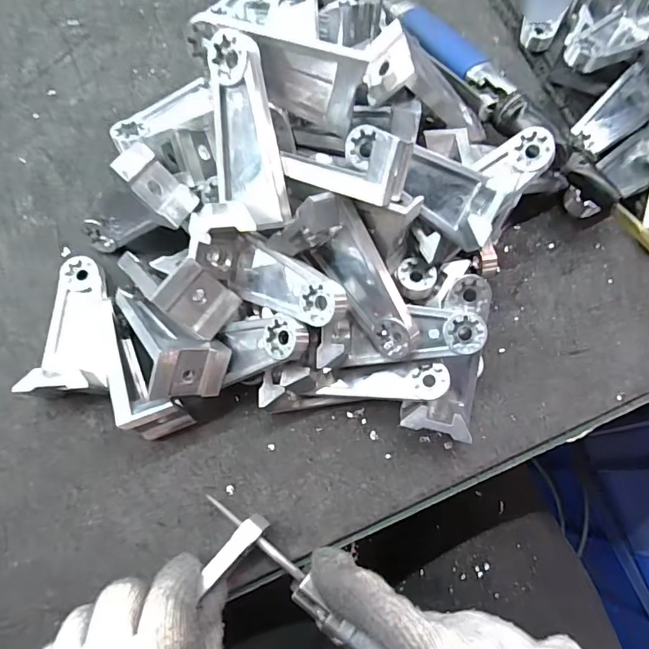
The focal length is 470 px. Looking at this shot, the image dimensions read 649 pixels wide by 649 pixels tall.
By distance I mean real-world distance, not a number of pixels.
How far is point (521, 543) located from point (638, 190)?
29.0cm

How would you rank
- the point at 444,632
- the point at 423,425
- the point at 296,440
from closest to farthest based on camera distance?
the point at 444,632 < the point at 423,425 < the point at 296,440

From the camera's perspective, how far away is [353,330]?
0.282 m

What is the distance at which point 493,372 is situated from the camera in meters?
0.308

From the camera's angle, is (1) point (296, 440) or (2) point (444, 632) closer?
(2) point (444, 632)

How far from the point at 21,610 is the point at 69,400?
0.126m

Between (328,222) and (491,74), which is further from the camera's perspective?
(491,74)

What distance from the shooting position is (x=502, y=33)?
1.270 feet

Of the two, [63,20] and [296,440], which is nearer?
[296,440]

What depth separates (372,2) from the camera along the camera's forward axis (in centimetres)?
31.7

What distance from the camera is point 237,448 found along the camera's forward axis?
303 mm

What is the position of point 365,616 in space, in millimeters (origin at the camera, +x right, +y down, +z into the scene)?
(21, 149, 227)

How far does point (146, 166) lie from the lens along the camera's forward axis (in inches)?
11.05

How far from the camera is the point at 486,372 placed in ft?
1.012

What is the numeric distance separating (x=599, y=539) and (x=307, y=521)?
2.146ft

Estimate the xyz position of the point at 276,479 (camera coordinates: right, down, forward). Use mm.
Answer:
(-30, 100, 296)

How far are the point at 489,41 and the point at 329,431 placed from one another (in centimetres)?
33.5

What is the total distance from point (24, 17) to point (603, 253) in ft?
1.608

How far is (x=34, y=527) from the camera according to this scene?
0.296 m

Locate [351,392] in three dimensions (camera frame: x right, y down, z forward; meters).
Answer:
(0.018, 0.043, 0.290)

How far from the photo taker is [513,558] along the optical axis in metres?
0.362

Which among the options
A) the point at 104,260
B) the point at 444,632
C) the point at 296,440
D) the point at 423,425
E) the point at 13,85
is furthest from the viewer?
the point at 13,85

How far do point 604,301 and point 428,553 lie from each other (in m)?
0.246
